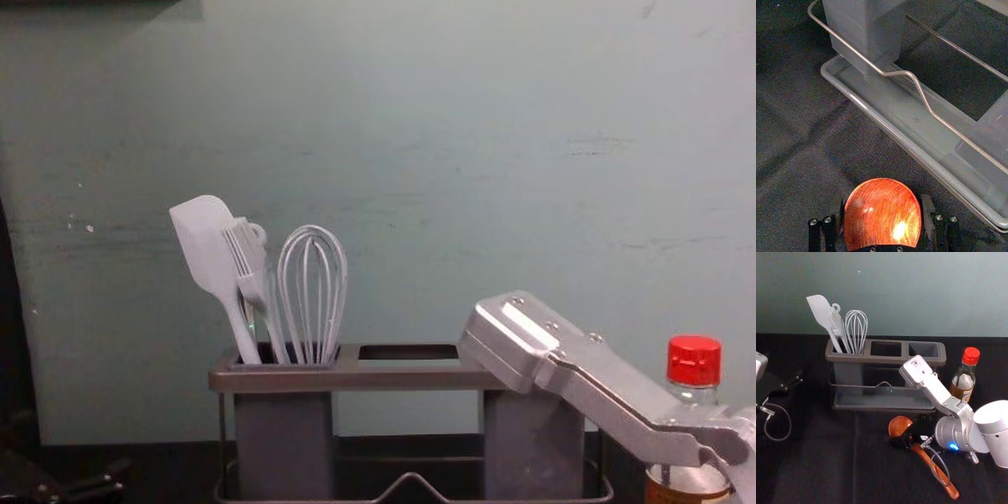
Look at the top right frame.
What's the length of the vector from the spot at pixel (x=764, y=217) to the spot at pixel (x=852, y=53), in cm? Roughly 16.7 cm.
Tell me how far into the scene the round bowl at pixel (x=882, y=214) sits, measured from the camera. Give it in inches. About 6.5 in from the camera.
